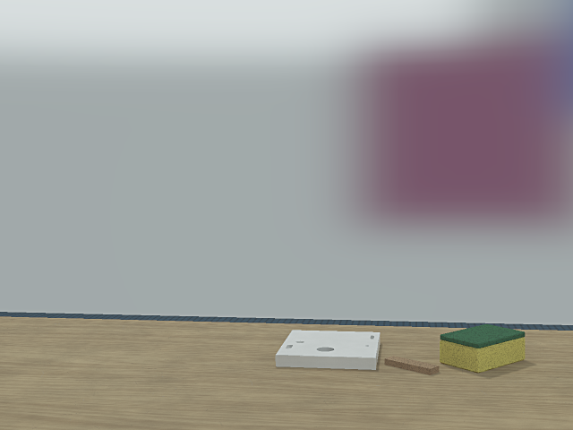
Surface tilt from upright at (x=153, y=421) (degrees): 90°
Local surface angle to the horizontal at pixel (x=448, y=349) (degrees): 90°
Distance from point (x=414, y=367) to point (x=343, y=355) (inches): 3 in
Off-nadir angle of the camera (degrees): 86°
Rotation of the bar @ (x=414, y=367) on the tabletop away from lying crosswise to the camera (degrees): 45°
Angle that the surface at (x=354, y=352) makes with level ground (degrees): 0°
